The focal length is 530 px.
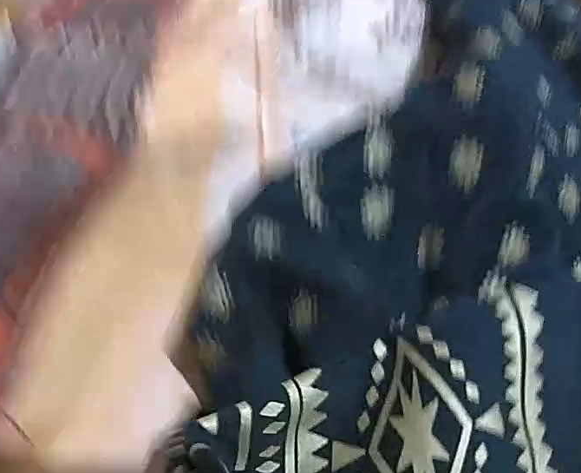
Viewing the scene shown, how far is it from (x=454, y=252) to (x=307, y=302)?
4.7 cm

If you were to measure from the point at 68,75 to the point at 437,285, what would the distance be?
0.131 meters

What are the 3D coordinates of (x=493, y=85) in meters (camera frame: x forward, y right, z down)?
(0.161, 0.066, -0.051)

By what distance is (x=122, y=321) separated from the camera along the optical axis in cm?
14.0

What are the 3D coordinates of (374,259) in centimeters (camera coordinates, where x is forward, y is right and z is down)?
(14.5, 2.3, 0.6)

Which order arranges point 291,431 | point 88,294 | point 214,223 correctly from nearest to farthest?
point 291,431, point 88,294, point 214,223

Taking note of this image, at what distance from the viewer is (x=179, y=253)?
152 mm

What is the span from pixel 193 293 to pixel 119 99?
2.70 inches

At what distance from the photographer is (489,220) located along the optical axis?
15.3 centimetres

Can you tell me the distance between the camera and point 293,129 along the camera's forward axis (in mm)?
187

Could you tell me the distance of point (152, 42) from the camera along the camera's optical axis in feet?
0.578

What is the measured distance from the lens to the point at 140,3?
0.595 ft

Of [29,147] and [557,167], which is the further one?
[557,167]

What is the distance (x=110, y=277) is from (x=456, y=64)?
130 millimetres

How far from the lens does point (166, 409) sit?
135mm

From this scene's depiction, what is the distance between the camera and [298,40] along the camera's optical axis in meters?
0.191

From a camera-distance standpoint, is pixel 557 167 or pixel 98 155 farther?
pixel 557 167
